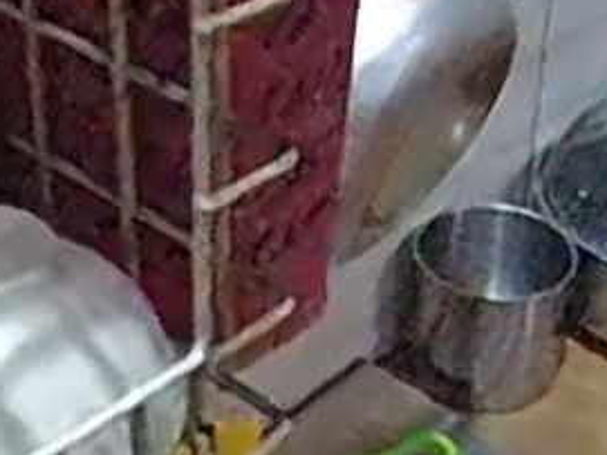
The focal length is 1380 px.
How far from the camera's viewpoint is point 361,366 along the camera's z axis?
2.940 ft

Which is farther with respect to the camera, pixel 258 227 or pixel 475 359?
pixel 475 359

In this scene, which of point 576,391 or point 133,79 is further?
point 576,391

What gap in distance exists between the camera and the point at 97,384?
38.2 cm

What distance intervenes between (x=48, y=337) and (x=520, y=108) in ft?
2.040

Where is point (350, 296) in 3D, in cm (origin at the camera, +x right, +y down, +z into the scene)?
(3.0, 4.4, 88.1)

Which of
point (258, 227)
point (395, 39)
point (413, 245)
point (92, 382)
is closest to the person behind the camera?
point (92, 382)

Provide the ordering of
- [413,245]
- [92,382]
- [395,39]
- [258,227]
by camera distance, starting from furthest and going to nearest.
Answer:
[413,245], [395,39], [258,227], [92,382]

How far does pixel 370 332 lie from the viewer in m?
0.893

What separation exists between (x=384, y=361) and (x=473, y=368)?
0.212 feet

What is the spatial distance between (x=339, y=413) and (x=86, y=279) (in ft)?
1.575

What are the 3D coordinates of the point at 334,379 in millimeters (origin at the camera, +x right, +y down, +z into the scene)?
(20, 98, 892)

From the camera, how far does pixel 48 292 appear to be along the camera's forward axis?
0.390 m

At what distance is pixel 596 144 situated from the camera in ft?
3.418

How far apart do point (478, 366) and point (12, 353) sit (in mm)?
581

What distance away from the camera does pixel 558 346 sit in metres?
0.934

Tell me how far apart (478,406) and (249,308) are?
1.569 ft

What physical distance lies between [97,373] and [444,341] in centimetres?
56.0

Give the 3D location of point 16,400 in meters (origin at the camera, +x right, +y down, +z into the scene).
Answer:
(-0.075, 0.045, 0.372)

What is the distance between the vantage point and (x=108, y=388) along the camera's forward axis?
0.384 m

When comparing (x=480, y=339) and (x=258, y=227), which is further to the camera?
(x=480, y=339)

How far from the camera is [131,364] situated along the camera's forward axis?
15.54 inches

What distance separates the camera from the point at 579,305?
927 mm
